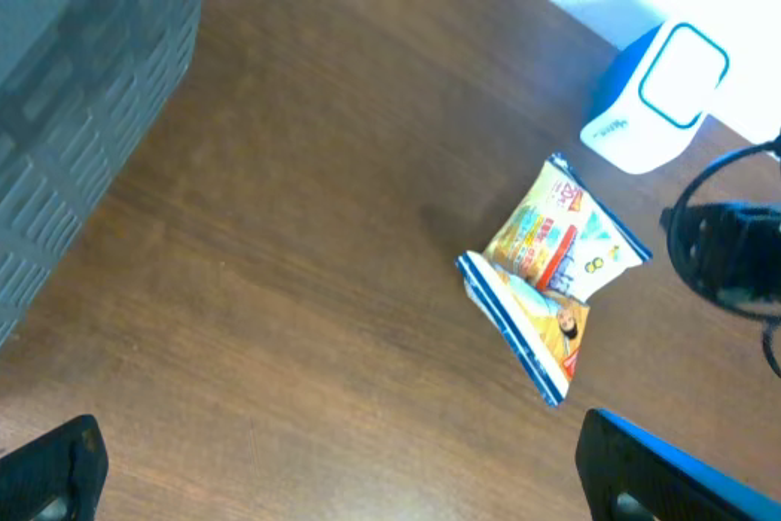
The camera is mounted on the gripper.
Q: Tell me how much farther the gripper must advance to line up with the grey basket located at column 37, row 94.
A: Around 10.7 centimeters
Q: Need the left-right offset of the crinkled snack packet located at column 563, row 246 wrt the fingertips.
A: Right 18.8 centimeters
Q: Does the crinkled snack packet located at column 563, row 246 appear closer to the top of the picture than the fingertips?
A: Yes
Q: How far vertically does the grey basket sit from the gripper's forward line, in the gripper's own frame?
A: Up 5.3 centimeters
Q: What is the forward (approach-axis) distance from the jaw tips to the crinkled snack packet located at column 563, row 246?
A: Around 31.2 centimeters
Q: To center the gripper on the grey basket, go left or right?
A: Left
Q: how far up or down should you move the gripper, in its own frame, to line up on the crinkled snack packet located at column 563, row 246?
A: Down 9.3 centimeters
